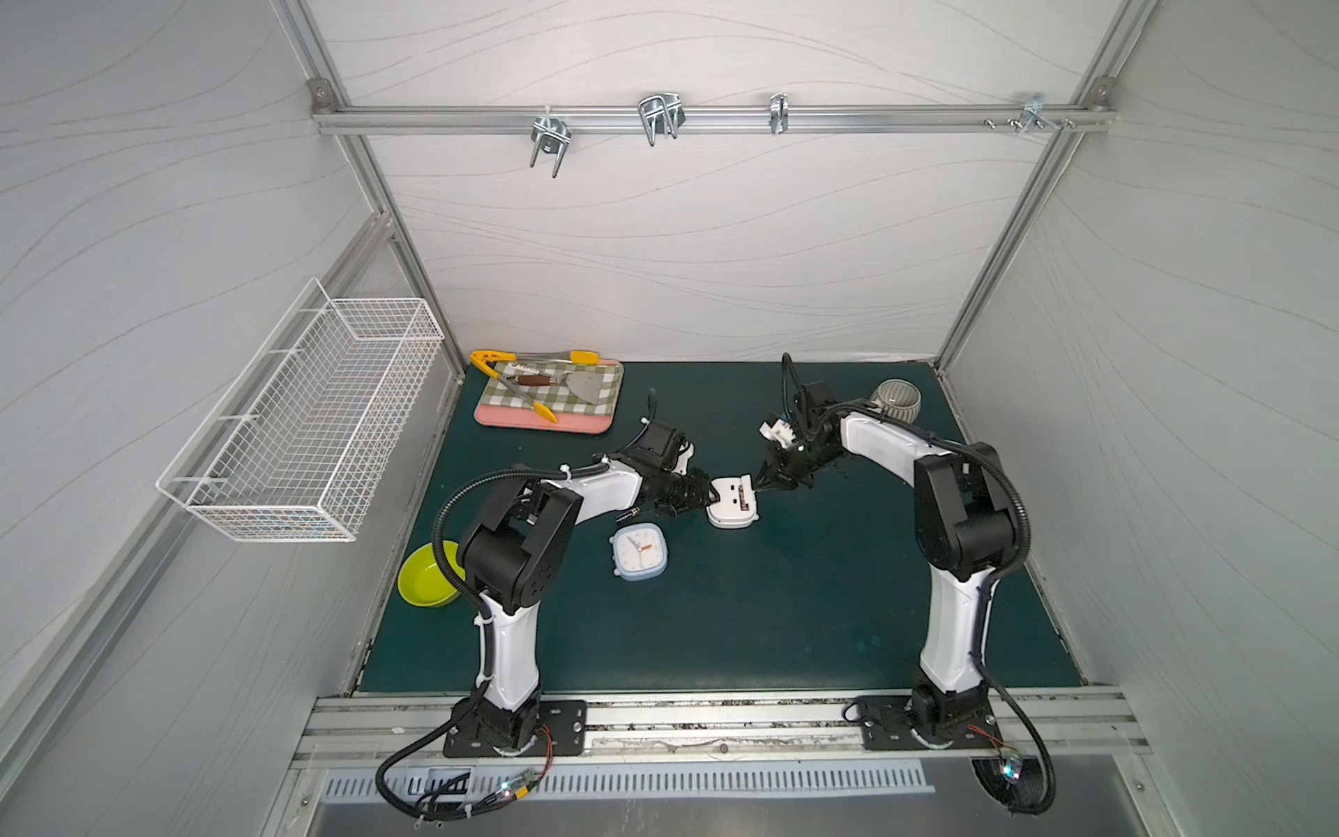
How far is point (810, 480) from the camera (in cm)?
91.7
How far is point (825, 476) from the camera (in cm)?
85.1
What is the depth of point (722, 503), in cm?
94.8
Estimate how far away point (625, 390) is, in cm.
119.9
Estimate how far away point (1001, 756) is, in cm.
73.2
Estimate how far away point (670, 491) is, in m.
0.84
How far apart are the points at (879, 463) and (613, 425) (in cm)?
59.6
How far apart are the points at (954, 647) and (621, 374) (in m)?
0.84
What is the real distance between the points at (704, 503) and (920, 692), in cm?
40.2
